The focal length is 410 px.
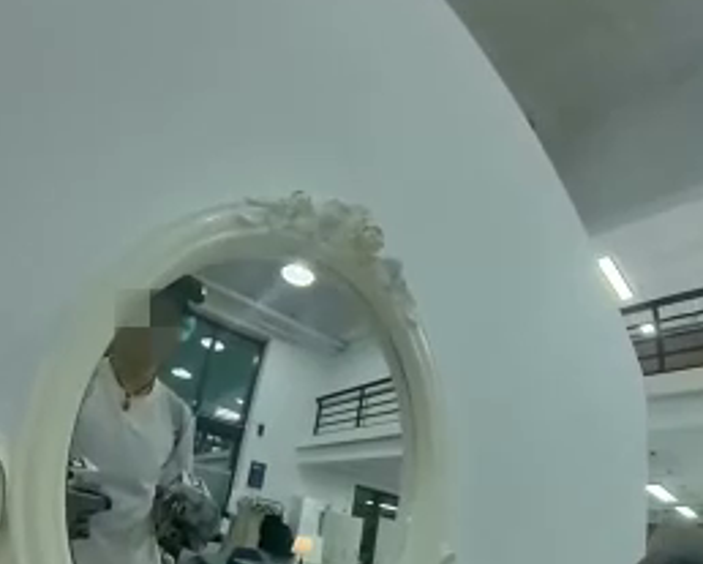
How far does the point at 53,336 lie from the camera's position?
0.340 meters

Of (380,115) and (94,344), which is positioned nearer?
(94,344)

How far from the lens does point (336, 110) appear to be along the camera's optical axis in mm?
723

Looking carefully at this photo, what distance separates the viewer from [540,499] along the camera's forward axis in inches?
28.78

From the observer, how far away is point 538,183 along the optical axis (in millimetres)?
1324

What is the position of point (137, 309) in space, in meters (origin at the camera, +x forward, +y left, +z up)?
(0.414, 0.223, -0.018)

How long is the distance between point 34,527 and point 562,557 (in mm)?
1001

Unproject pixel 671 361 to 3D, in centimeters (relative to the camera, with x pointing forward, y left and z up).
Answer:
(336.1, -305.0, -53.3)

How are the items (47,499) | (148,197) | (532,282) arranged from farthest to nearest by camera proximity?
(532,282) → (148,197) → (47,499)

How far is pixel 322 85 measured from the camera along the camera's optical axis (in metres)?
0.726

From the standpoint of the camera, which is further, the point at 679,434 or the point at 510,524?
the point at 679,434

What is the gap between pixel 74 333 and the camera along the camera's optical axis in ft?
1.145

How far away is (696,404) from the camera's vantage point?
9.118 ft

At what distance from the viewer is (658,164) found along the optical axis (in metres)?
3.739

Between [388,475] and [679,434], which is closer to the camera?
[388,475]

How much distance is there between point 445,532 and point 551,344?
0.632 meters

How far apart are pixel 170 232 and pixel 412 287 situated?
0.372 metres

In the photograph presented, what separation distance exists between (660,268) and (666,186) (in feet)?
2.848

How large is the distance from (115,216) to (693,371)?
4.089 metres

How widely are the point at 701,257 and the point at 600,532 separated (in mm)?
4134

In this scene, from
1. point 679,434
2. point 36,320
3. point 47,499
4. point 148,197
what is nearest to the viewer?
point 47,499

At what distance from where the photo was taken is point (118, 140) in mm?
454

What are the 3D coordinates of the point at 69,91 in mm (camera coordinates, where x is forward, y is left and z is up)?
(437, 312, 241)
